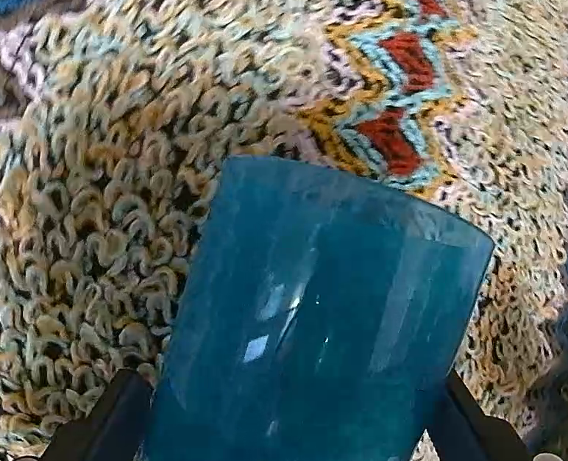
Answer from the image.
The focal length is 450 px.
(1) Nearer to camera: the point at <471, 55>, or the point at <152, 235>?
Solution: point at <152, 235>
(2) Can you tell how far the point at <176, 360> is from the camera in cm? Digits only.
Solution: 9.5
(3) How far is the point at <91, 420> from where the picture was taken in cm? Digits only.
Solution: 8.2
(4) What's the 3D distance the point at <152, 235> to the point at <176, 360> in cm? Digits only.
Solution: 4.5
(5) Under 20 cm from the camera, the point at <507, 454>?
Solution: yes
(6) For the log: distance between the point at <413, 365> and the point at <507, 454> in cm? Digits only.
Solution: 2.7
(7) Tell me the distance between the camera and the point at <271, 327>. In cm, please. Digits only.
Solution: 8.3
